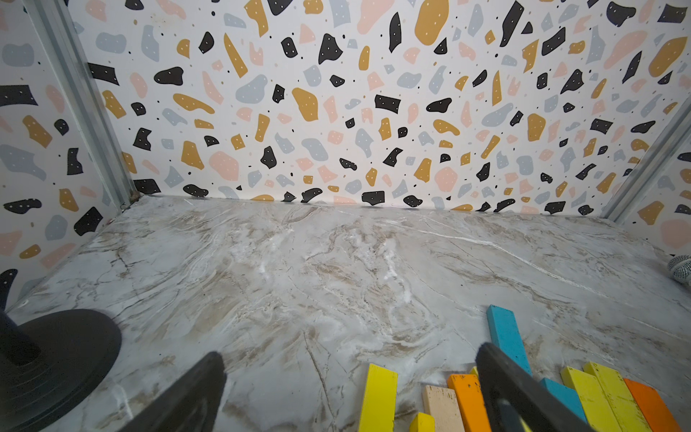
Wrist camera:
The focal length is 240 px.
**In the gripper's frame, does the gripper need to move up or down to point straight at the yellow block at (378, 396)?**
The gripper should go down.

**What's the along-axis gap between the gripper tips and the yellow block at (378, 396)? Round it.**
Still 7 centimetres.

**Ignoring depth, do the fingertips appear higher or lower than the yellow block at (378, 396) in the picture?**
The fingertips are higher in the picture.

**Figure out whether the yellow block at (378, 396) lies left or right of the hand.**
Looks like right.

